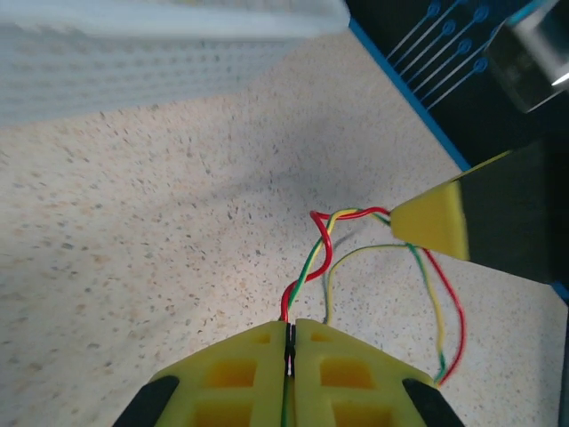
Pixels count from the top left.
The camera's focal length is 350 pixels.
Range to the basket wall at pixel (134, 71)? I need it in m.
0.181 m

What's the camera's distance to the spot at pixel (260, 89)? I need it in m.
0.329 m

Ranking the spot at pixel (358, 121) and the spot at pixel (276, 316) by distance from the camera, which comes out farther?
the spot at pixel (358, 121)

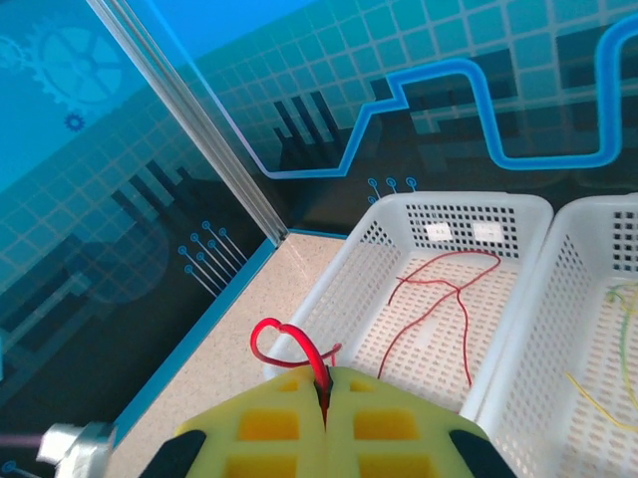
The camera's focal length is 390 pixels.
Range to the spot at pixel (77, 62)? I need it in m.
0.640 m

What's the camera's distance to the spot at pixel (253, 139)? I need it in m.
0.751 m

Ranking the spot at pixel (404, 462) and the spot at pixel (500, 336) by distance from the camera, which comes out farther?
the spot at pixel (500, 336)

